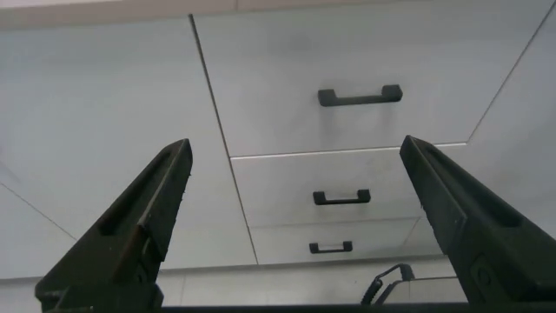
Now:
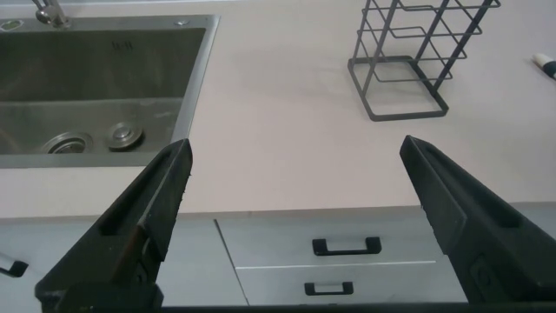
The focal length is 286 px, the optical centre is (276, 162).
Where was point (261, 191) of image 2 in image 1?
out of view
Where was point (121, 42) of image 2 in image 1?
out of view
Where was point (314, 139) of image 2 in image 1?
out of view
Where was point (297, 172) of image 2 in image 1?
out of view
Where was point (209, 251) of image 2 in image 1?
[193, 106]
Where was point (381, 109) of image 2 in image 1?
out of view
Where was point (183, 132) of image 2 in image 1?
out of view
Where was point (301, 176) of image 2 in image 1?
out of view
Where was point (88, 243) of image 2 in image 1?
on the gripper
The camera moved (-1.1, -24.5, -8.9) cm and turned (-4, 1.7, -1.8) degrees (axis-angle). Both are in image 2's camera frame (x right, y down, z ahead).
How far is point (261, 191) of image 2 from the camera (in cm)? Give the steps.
Same point in image 1: out of view, so can't triangulate
Estimated depth: about 34.8 cm
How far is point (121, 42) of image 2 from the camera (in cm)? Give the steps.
Same point in image 1: out of view, so can't triangulate
Estimated depth: about 64.2 cm
